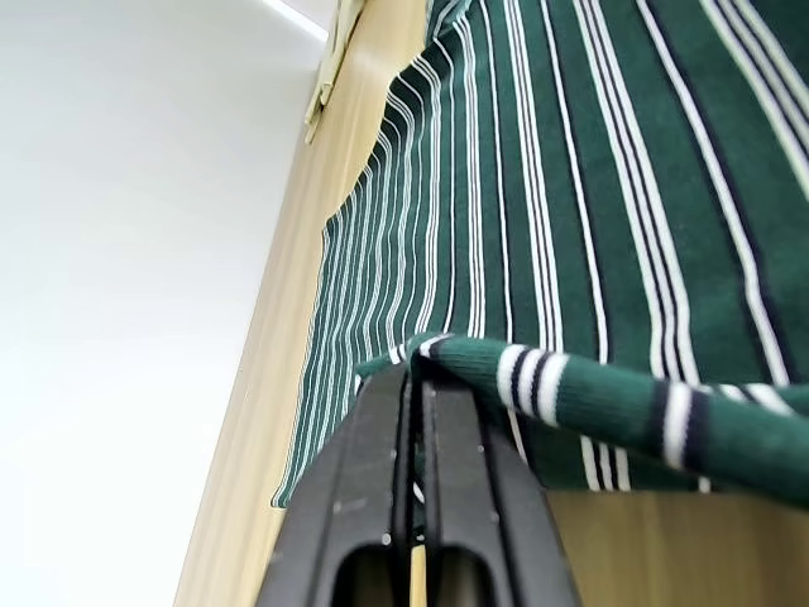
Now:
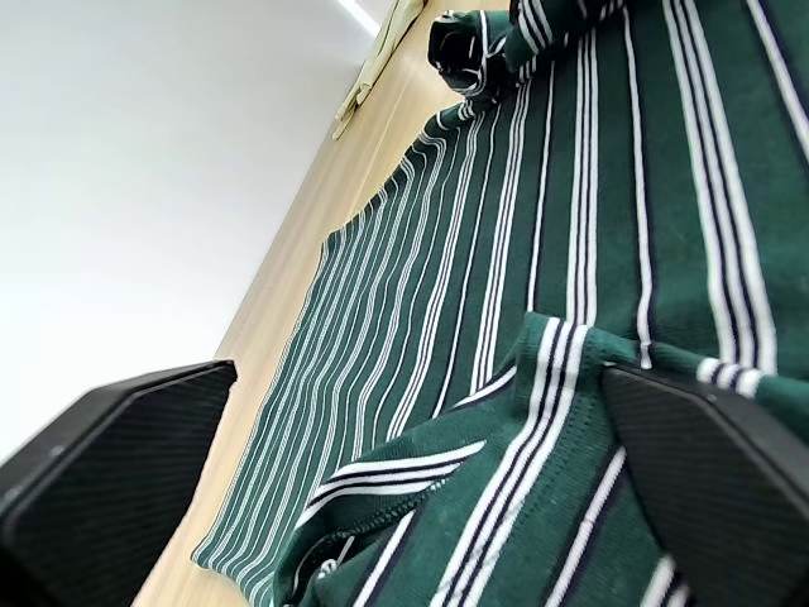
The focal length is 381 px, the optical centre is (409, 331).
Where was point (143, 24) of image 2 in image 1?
[118, 69]
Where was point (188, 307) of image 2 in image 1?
[212, 321]
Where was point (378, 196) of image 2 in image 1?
[364, 173]
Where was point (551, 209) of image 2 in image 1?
[510, 123]
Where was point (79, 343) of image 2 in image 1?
[122, 368]
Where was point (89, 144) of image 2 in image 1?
[93, 188]
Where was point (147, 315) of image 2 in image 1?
[177, 333]
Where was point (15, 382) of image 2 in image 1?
[73, 412]
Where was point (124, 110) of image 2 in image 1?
[118, 151]
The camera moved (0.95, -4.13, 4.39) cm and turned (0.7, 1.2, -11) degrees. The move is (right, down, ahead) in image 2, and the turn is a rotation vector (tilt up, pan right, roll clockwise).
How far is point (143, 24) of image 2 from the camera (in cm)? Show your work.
Same point in image 1: (118, 69)
Lens distortion: small
With the camera's turn undone = (118, 69) rotated by (-0.7, -1.2, 11) degrees = (164, 20)
Parallax in x = 164 - 143 = 21 px
Pixels from centre = 164 - 409 = -245 px
Depth = (focal length * move right - pixels from centre * move ahead) / parallax = (381 * 0.95 - (-245) * 4.39) / 21 = (361.95 - (-1075.55)) / 21 = 1437.5 / 21 = 68.5 cm
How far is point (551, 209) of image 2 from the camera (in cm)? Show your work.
Same point in image 1: (510, 123)
Lens distortion: small
With the camera's turn undone = (510, 123) rotated by (-0.7, -1.2, 11) degrees = (538, 152)
Parallax in y = 152 - 209 = -57 px
Pixels from centre = 152 - 331 = -179 px
Depth = (focal length * move down - pixels from centre * move ahead) / parallax = (381 * (-4.13) - (-179) * 4.39) / (-57) = (-1573.53 - (-785.81)) / (-57) = -787.72 / (-57) = 13.8 cm
